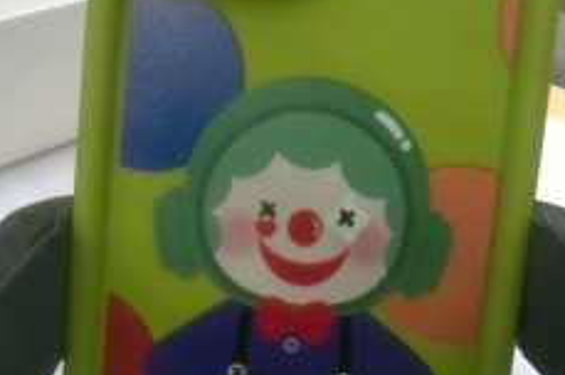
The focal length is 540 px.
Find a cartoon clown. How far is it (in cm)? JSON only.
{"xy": [297, 218], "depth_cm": 7.8}
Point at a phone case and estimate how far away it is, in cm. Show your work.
Location: (319, 35)
Opposite edges: (76, 173), (532, 200)
Size in pixels = √((532 − 76)² + (200 − 173)²) = 457 px
Actual size ≈ 6.6 cm
Distance = focal length × actual size ÷ size in pixels = 540 × 6.6 ÷ 457 = 7.8 cm
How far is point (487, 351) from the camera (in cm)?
8.0
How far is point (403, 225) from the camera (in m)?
0.08
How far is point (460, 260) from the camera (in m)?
0.08
